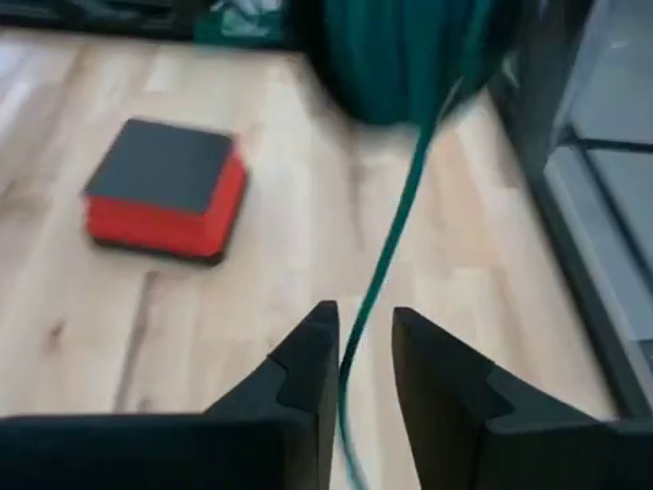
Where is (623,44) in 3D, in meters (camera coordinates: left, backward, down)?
(-1.618, -2.386, -1.091)

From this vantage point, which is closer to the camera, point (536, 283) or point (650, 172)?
point (536, 283)

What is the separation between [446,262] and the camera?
1.292ft

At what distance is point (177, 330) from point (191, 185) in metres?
0.11

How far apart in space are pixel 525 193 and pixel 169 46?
44.5cm

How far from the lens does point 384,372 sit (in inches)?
12.81

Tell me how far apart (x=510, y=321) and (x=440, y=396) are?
0.32 metres

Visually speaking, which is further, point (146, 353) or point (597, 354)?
point (597, 354)

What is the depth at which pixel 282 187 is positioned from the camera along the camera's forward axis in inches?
16.56

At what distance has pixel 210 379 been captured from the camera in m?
0.31

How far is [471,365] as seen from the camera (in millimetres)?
74

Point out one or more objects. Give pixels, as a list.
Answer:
- teal cord [395, 232]

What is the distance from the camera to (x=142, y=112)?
1.504 ft

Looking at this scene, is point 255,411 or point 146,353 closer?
point 255,411

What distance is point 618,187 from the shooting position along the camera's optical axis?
5.492ft

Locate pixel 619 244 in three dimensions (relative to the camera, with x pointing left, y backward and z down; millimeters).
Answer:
(-1001, -1495, -2)

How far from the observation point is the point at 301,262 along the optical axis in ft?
1.23

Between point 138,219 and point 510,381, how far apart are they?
12.39 inches
